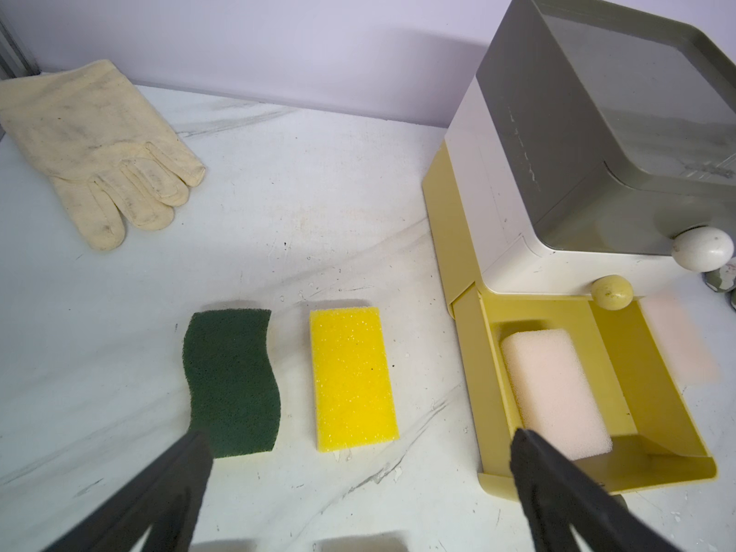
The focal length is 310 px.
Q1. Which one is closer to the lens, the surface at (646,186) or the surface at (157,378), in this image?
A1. surface at (646,186)

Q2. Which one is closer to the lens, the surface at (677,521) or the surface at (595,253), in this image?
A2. surface at (595,253)

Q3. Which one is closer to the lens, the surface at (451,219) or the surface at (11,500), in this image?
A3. surface at (11,500)

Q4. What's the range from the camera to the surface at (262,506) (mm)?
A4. 242

